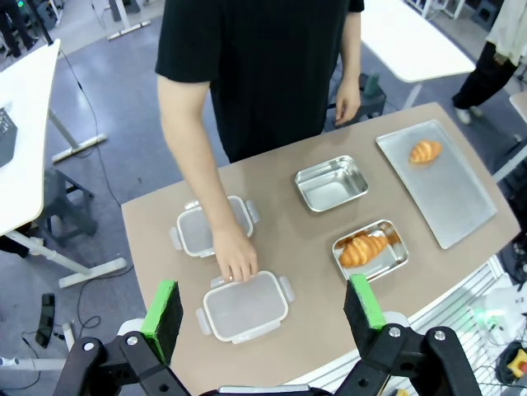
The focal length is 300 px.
To describe the tray at <449, 194> compared to the croissant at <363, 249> in real life, which word is accurate, bigger or smaller?
Bigger.
When carrying the croissant past obstacles, does the arm need more clearance than with the tray at <449, 194>?
No.
Turn this picture through a half turn: is the croissant then on the right or left of it?
Left.
If someone accidentally deleted half the image and the tray at <449, 194> vanished, which half went, left or right?
Right.
Relative to the croissant, is steering to the left a move away from or toward it?
Away from.
